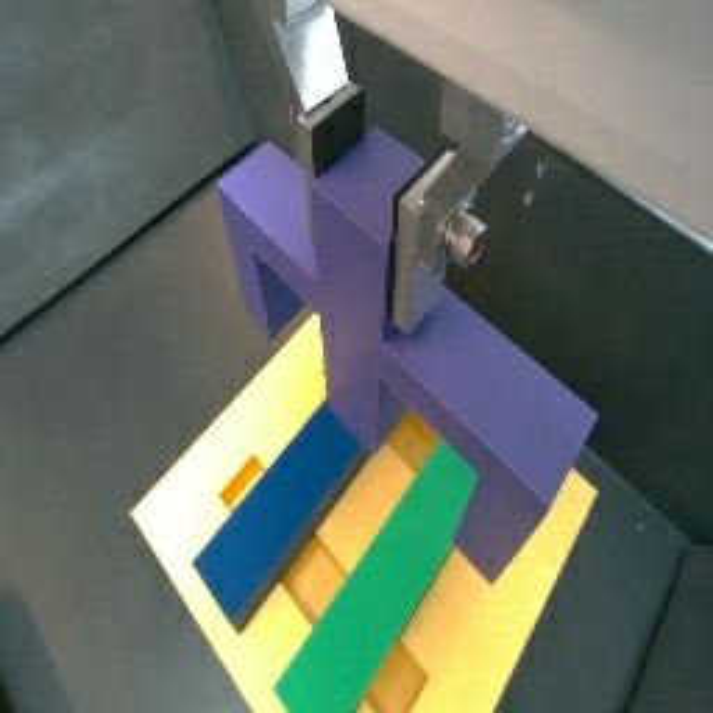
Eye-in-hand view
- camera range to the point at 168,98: 48.3 cm
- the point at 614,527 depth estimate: 35.0 cm
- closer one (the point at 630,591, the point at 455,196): the point at 455,196
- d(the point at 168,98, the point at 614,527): 54.3 cm
